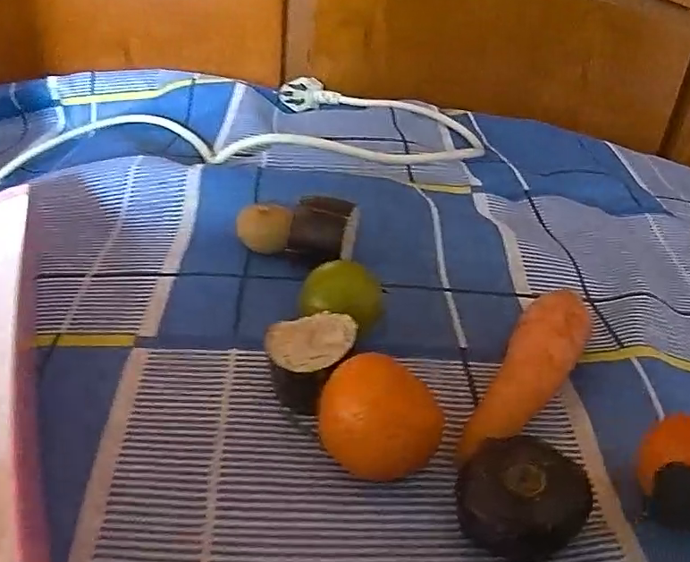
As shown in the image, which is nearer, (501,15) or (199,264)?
(199,264)

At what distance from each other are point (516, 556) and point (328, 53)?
1.415 ft

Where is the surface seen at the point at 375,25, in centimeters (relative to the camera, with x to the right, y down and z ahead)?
(2.1, -22.7, 44.4)

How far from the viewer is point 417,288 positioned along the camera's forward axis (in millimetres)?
257

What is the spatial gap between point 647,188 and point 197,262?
357mm

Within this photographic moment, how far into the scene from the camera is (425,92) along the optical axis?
481 millimetres

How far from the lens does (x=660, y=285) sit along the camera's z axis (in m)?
0.286

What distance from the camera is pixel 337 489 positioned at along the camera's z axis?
0.526ft

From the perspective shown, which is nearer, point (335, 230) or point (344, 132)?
point (335, 230)

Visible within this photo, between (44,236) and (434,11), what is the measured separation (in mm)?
353

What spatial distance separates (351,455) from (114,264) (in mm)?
168

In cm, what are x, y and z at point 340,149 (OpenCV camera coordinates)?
(-0.3, -7.8, 31.8)

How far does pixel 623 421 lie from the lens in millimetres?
194

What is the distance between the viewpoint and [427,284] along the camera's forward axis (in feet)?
0.855

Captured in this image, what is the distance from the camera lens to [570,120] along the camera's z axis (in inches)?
19.56

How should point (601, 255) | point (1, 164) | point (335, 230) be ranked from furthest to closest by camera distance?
point (1, 164)
point (601, 255)
point (335, 230)

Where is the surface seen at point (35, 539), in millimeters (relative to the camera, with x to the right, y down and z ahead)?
(-86, 62, 119)

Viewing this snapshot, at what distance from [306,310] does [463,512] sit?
0.319 feet

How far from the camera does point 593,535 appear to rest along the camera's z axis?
14.9 cm

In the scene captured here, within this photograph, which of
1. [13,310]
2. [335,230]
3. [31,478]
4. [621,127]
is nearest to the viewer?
[31,478]

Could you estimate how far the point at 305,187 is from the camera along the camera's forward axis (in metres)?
0.306

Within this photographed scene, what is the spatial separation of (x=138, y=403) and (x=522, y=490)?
0.134 m

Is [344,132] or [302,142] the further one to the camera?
[344,132]
